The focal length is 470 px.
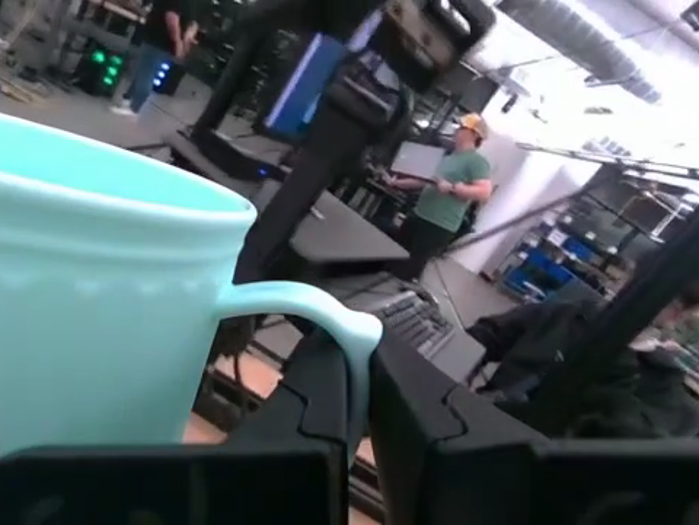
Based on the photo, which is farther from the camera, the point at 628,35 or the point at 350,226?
the point at 628,35

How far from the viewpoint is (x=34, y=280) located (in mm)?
64

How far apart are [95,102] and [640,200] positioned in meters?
5.111

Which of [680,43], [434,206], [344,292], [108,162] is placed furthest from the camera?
[680,43]

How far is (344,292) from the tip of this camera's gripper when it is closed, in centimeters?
87.9

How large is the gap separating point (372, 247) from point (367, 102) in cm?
72.1

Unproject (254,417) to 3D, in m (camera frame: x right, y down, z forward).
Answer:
(-0.013, 0.021, 0.064)

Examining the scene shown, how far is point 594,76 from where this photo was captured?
14.566 ft

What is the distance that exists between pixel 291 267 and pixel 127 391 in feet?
2.713

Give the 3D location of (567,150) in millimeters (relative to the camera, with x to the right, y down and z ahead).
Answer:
(2067, -1065, 4683)

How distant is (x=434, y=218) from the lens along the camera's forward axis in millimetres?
3505

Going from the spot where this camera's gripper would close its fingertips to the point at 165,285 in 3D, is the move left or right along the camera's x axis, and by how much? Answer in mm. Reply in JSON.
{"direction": "left", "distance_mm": 32}

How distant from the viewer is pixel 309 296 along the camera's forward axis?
0.312 ft

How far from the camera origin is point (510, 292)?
16.051 ft

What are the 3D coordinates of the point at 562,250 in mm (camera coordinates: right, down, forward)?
(2043, -119, 4720)

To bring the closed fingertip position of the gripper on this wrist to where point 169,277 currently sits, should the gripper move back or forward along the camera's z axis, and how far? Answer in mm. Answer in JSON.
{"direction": "back", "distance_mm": 33}

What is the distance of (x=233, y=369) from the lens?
0.625 metres

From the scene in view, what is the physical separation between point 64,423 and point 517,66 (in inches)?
209.48

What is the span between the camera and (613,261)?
456.5cm

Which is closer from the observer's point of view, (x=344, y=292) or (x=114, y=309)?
(x=114, y=309)

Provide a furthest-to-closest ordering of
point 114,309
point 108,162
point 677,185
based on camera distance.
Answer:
point 677,185 > point 108,162 > point 114,309

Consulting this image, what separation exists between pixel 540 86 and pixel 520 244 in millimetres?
1530

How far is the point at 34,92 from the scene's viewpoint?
354.0 centimetres

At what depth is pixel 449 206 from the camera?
136.95 inches

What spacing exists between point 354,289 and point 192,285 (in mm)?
949

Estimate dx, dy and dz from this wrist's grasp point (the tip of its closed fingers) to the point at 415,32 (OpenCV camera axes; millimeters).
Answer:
(33, -139, 138)

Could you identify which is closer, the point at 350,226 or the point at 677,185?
the point at 350,226
